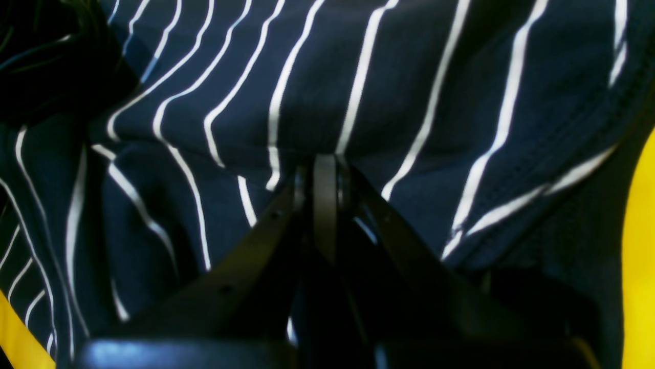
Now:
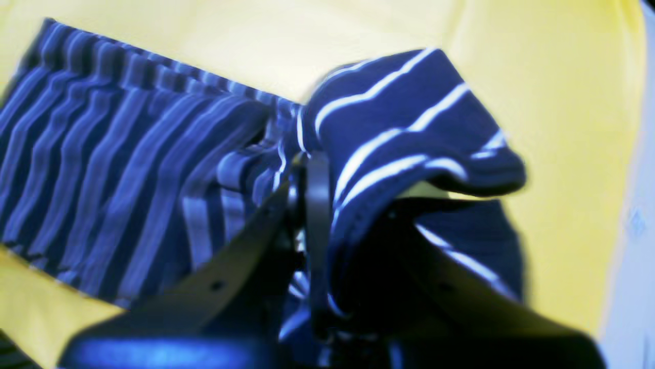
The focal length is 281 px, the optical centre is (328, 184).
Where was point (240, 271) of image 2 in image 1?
on the gripper
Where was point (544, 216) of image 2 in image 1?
out of view
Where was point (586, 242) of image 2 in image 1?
out of view
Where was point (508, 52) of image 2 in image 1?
out of view
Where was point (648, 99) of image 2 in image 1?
out of view
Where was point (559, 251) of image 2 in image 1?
out of view
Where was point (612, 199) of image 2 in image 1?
out of view
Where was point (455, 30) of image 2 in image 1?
out of view
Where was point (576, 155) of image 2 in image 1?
out of view
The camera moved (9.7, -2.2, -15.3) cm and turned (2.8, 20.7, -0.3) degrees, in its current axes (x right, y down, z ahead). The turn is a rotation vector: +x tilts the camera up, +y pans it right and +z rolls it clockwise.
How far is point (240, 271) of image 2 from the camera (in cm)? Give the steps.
Same point in image 1: it moves with the camera, so can't triangulate
Estimated depth ≈ 6.0 cm
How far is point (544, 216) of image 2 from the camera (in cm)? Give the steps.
Same point in image 1: out of view, so can't triangulate
Estimated depth ≈ 26.4 cm
